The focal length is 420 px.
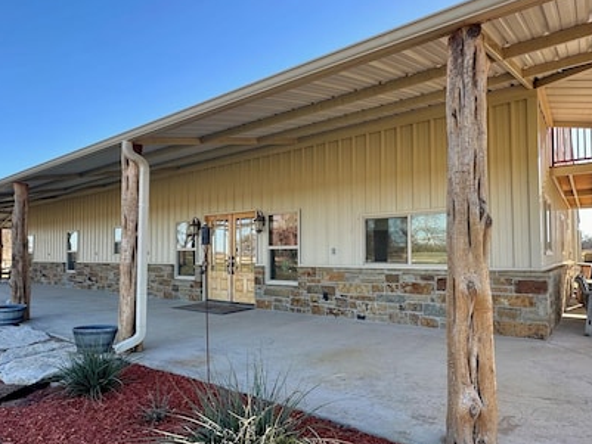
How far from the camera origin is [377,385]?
397 centimetres

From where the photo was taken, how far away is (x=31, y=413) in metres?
3.61

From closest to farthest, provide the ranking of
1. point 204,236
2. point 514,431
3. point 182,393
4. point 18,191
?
point 514,431, point 182,393, point 204,236, point 18,191

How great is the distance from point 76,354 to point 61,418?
1.09 m

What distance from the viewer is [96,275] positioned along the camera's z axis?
14.4m

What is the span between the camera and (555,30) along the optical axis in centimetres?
363

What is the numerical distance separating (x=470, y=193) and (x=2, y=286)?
18.5 meters

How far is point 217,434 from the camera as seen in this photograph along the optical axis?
2.30m

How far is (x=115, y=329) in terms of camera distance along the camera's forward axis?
5.43 m

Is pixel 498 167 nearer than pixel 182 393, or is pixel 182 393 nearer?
pixel 182 393

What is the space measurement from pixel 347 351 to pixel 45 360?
12.0 feet

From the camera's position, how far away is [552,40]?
3.64 meters

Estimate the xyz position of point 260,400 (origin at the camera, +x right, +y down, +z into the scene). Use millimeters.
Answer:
(-226, 1173, 2756)

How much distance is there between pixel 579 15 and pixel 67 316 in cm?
970

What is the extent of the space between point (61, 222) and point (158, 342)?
1250 centimetres

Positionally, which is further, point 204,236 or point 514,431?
point 204,236

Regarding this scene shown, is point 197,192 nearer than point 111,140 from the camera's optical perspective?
No

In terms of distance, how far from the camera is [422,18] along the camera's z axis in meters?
2.86

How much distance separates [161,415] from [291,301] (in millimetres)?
5572

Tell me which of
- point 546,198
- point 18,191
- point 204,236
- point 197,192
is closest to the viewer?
point 204,236

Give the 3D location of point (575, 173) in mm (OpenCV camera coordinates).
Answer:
(5226, -913, 7495)

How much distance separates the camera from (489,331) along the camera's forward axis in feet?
8.44

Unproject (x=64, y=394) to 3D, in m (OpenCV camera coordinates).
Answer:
(-2.11, 1.58, 3.96)
